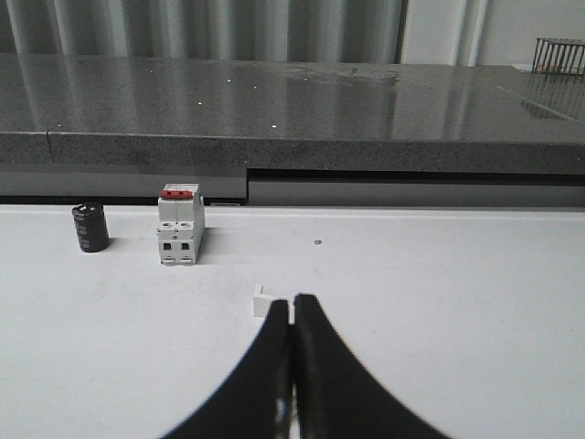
<question>point (316, 326) or point (69, 27) nearer to camera
a) point (69, 27) b) point (316, 326)</question>
<answer>b</answer>
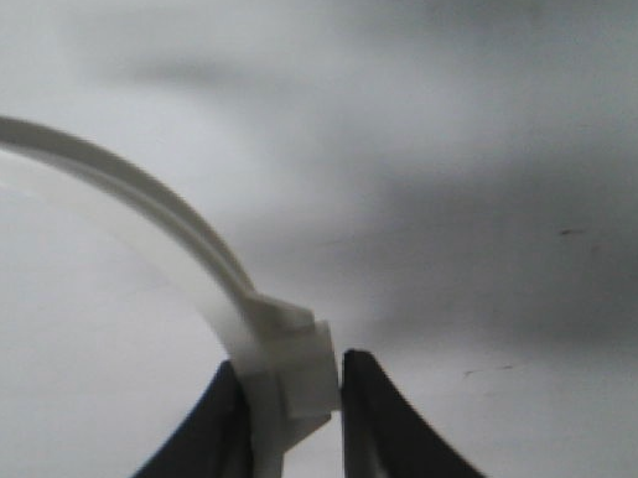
<question>point (222, 308) or point (217, 162) nearer to camera
a) point (217, 162) b) point (222, 308)</question>
<answer>b</answer>
